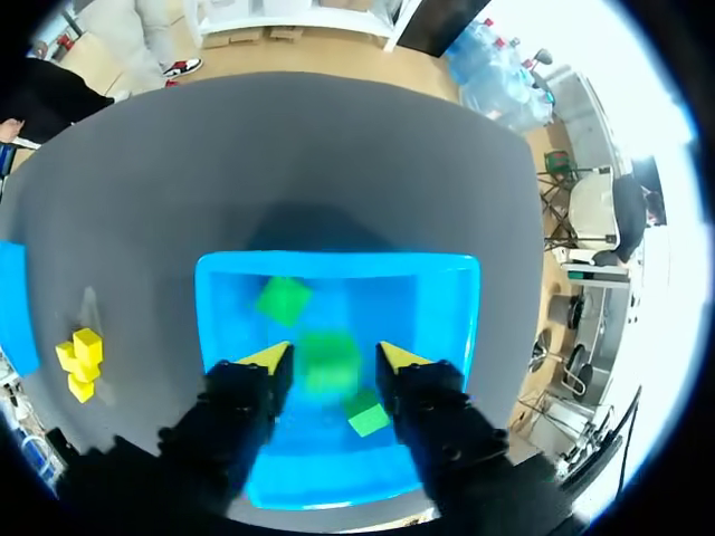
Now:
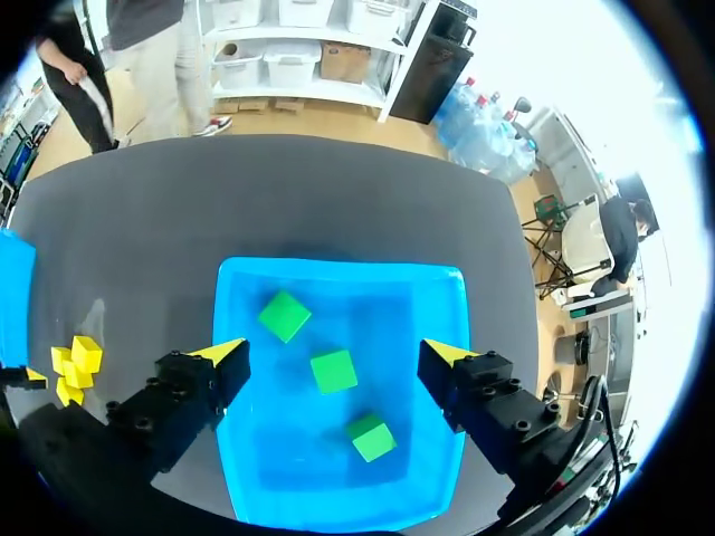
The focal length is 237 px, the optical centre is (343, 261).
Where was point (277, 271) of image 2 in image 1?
[263, 277]
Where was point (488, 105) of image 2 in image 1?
[507, 49]
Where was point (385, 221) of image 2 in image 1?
[394, 181]
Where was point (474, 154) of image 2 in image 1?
[487, 94]
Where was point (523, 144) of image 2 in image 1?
[540, 95]
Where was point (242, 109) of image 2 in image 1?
[234, 41]
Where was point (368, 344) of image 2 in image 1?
[368, 323]
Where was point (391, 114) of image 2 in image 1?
[399, 44]
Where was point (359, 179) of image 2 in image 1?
[364, 127]
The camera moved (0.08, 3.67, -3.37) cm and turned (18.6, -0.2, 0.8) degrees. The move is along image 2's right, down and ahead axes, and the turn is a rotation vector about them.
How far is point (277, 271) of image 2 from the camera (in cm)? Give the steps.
In image 1: (263, 277)
Lens distortion: small
With the camera's turn undone = (263, 277) rotated by (-18.6, 0.2, -0.8) degrees = (258, 360)
Disparity in y = 360 - 271 = 89 px
Pixels from centre = 360 - 261 = 99 px
Depth = (focal length * move down - pixels from centre * move ahead) / disparity = (237 * 3.67 - 99 * (-3.37)) / 89 = (869.79 - (-333.63)) / 89 = 1203.42 / 89 = 13.5 cm
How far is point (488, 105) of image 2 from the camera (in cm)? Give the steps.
In image 1: (507, 49)
Lens distortion: too large to triangulate
Estimated depth ~ 99.0 cm
